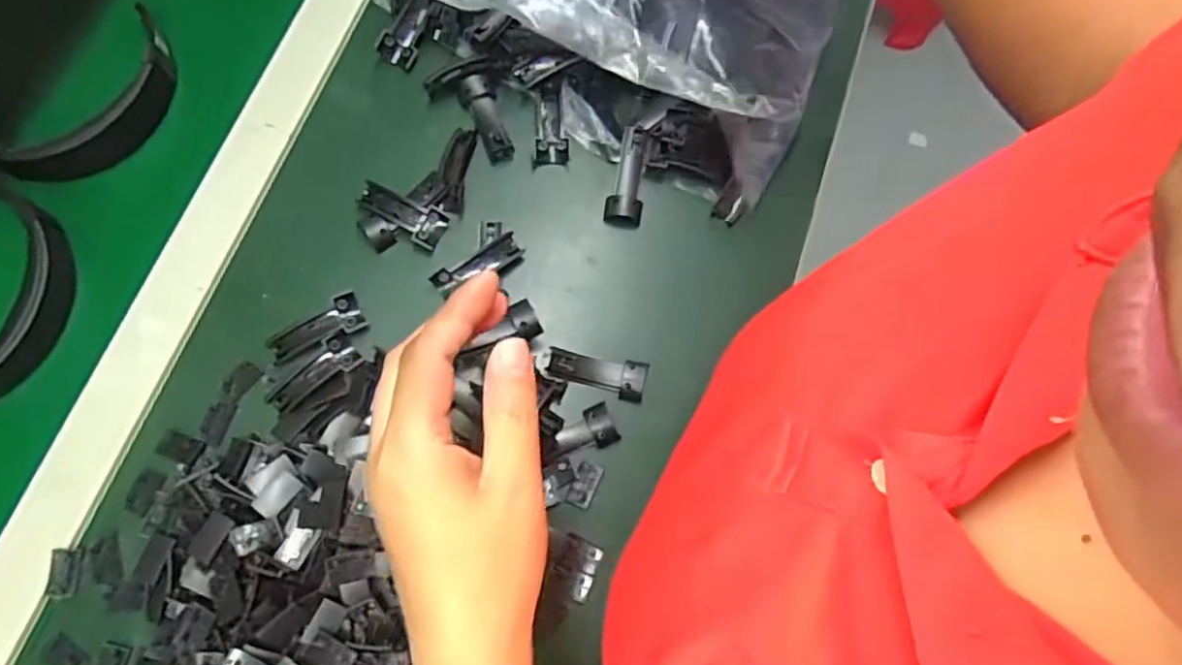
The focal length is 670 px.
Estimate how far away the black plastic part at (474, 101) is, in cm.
45.4
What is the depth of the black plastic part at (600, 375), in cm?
40.9
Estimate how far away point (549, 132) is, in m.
0.45
